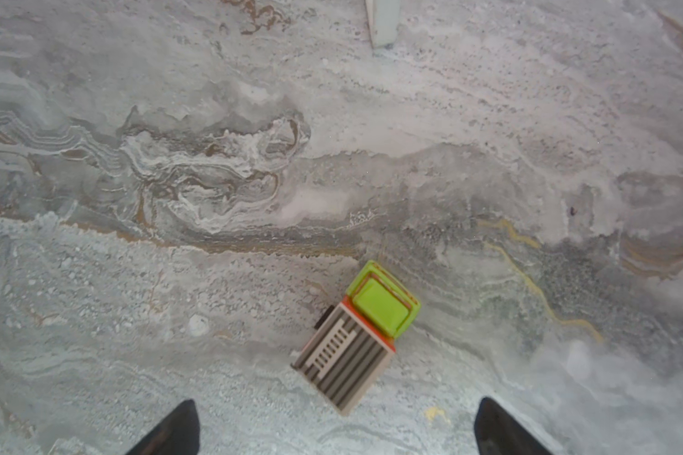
alignment move for the small orange-and-green plastic toy truck seen at x=346, y=355? (Unit: cm) 0.4 right; 0.3 up
What's the depth to the small orange-and-green plastic toy truck seen at x=346, y=355? (Unit: cm) Just the number. 11.3
